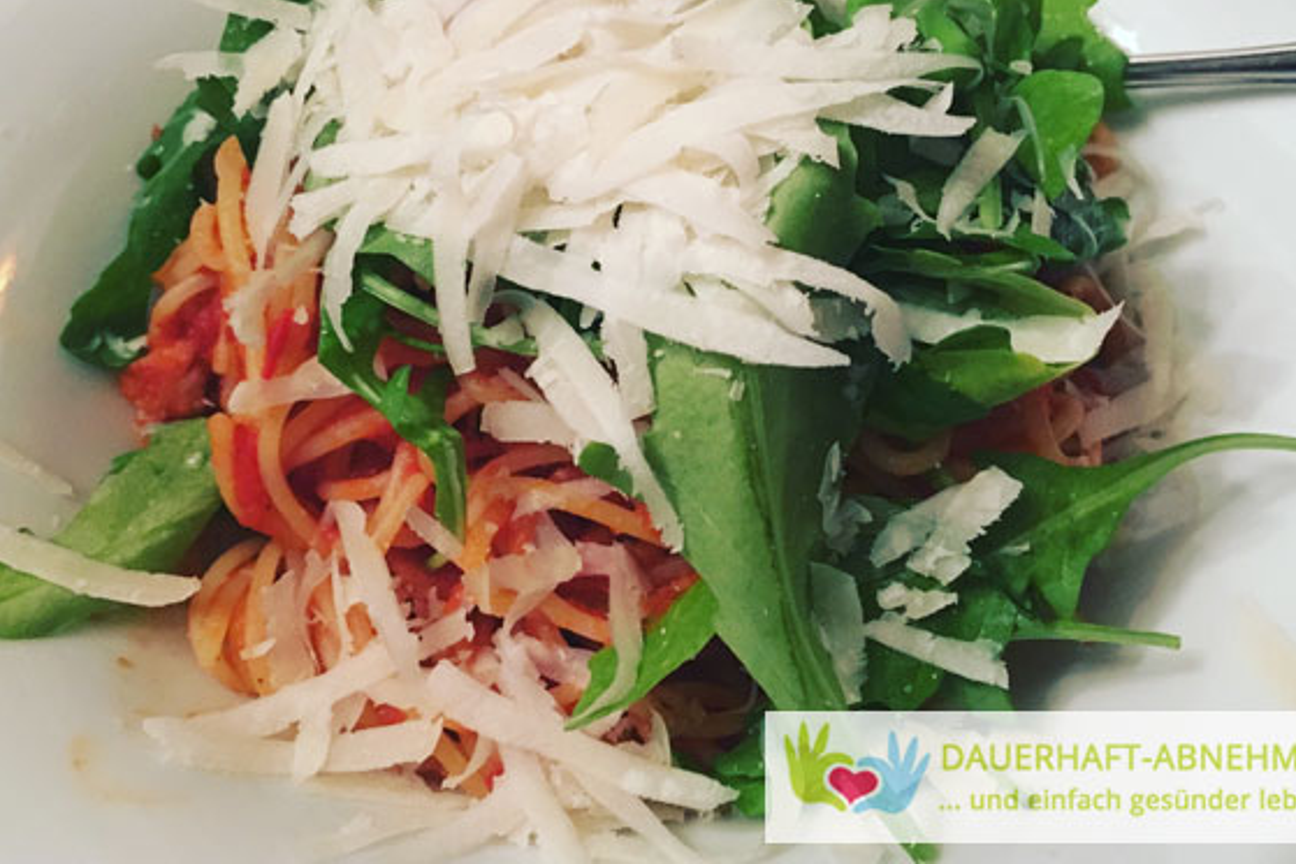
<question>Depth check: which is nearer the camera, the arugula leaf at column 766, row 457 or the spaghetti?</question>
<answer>arugula leaf</answer>
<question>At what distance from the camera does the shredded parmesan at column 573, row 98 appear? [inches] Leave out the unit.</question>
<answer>8.9</answer>
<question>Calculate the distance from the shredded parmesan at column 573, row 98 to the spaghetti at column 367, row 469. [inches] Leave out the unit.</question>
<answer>2.3</answer>
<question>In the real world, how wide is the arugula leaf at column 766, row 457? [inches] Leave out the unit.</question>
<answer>0.9</answer>
